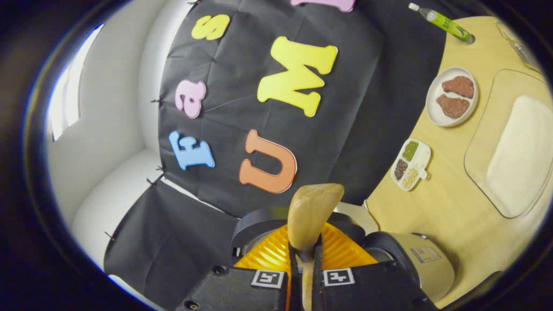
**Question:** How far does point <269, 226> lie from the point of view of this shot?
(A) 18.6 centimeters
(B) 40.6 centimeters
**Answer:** (A) 18.6 centimeters

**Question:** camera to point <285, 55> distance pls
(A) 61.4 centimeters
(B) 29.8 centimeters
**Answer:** (A) 61.4 centimeters

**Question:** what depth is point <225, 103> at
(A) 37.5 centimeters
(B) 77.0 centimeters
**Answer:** (B) 77.0 centimeters

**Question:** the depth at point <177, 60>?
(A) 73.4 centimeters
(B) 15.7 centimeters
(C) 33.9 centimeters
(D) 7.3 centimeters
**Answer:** (A) 73.4 centimeters

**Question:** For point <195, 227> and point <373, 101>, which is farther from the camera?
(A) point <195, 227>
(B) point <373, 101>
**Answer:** (A) point <195, 227>

